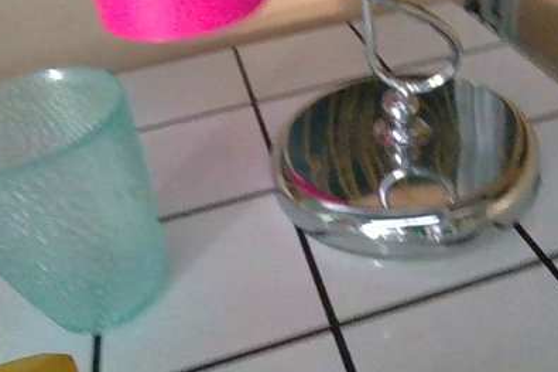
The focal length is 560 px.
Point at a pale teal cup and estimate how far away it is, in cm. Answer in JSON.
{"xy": [33, 164], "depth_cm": 17.9}
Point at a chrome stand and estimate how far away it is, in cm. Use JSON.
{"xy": [397, 167], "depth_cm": 30.0}
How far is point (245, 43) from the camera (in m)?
0.498
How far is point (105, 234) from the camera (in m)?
0.210
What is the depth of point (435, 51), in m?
0.428
